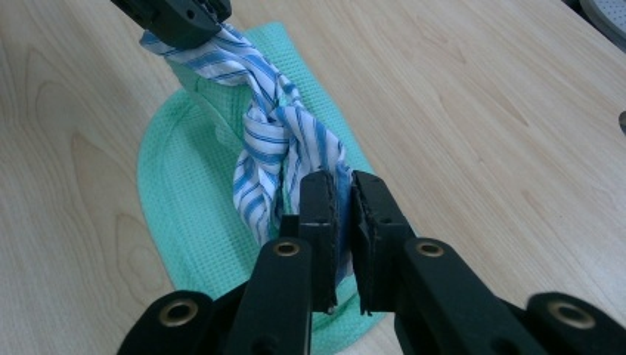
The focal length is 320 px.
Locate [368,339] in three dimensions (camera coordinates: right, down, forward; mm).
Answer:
(28, 82, 161)

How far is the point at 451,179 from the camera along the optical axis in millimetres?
214

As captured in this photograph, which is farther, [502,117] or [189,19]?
[502,117]

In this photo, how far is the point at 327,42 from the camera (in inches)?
9.85

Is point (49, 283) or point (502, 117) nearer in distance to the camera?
point (49, 283)

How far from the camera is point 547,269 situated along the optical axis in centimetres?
19.7

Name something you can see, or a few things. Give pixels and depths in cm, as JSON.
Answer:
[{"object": "striped cloth", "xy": [273, 139], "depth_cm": 10.0}, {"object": "green cloth", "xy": [183, 184], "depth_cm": 17.6}]

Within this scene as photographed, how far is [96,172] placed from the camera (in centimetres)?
17.2

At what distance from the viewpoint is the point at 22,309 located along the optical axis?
0.459 feet

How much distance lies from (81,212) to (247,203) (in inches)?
4.32

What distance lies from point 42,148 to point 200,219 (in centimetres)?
9.5

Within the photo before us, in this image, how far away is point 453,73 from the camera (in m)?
0.262

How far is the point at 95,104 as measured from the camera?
19.0 cm

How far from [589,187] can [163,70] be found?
1.027 ft

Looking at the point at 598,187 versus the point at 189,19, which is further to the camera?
the point at 598,187

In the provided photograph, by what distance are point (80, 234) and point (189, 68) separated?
0.103 meters

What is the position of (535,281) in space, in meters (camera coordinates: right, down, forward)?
(0.135, 0.063, 0.192)

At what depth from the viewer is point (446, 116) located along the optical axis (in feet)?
0.784
